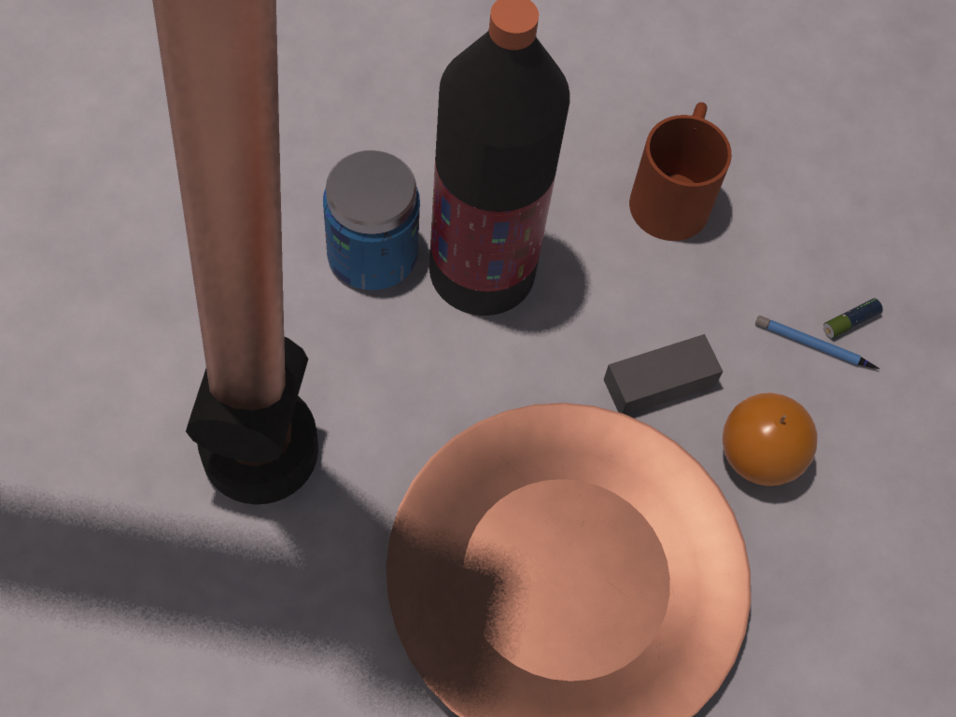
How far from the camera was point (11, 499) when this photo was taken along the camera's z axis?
0.991m

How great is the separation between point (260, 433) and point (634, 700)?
0.322 m

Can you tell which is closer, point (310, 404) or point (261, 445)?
point (261, 445)

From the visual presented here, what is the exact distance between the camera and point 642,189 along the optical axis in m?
1.094

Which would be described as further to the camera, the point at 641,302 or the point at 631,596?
the point at 641,302

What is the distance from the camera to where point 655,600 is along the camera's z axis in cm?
98.2

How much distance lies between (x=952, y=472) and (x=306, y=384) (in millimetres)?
510

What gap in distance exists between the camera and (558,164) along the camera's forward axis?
115.4 cm

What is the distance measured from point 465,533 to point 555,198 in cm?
31.2

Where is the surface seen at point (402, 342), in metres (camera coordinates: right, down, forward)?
(-0.060, -0.013, 1.069)

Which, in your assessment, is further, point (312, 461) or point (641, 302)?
point (641, 302)

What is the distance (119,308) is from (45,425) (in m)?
0.112

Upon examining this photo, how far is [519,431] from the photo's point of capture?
1.023 metres

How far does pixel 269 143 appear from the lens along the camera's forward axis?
63.5 centimetres

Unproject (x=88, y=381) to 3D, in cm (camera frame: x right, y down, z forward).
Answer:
(-30.2, 1.8, 103.7)

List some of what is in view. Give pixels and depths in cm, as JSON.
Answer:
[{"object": "plate", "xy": [568, 569], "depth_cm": 98.9}, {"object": "block", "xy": [663, 374], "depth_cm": 103.9}]

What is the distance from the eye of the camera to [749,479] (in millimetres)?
1007

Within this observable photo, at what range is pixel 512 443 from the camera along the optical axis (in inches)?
40.16
